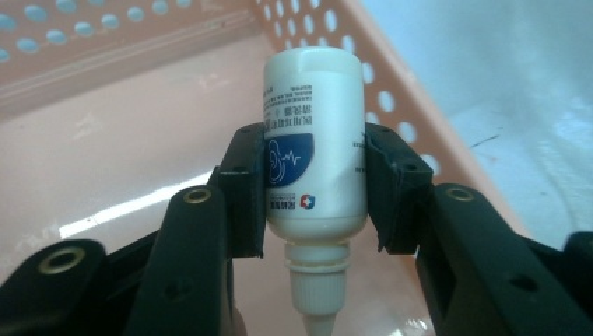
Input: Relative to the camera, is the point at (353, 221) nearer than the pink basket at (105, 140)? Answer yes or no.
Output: Yes.
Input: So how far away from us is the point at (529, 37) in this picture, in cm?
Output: It's 22.7 centimeters away.
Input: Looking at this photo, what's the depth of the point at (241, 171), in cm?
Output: The camera is 7.9 centimeters from the point at (241, 171).
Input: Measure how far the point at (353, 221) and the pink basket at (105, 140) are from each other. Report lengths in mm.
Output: 158 millimeters
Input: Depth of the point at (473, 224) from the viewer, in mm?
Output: It's about 65 millimeters away.
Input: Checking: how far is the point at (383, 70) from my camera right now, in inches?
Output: It's roughly 4.6 inches from the lens.
